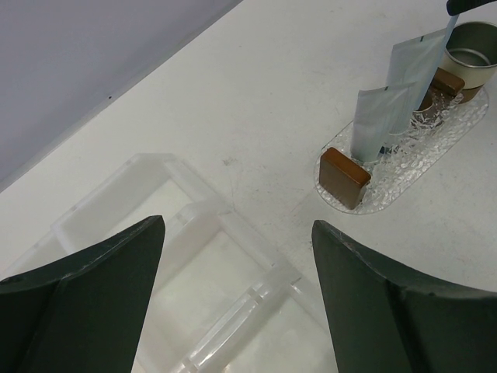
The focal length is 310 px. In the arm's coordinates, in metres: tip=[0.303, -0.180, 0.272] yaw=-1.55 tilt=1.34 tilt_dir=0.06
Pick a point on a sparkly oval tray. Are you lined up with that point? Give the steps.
Sparkly oval tray: pixel (468, 114)
Going straight down, the gripper lands at: (273, 285)
Offset right in the picture ≈ 0.278 m
Offset up in the picture ≈ 0.236 m
Picture right, in the arm's axes = (cos(yaw), sin(yaw)) = (cos(-1.55), sin(-1.55)) = (0.021, -1.000)
Picture up, in the arm's axes = (-sin(yaw), cos(yaw)) = (1.000, 0.021)
Move = offset right × picture right + offset up × picture up = 0.278 × (0.021, -1.000) + 0.236 × (1.000, 0.021) = (0.242, -0.273) m
Goal = tip + move = (0.303, -0.180) + (0.242, -0.273) = (0.545, -0.453) m
Distance to move = √(0.242² + (-0.273)²) = 0.365 m
Lined up (within 0.02 m)? 0.365 ≥ 0.02, so no
